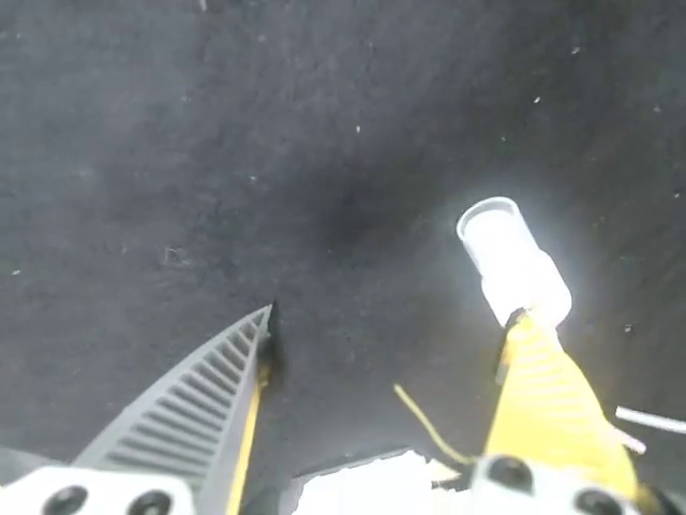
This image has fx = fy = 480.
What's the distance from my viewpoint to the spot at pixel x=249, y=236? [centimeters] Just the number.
15.4
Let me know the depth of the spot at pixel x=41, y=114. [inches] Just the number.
5.0
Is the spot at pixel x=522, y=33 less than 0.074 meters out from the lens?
no
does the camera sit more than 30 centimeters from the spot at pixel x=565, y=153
no
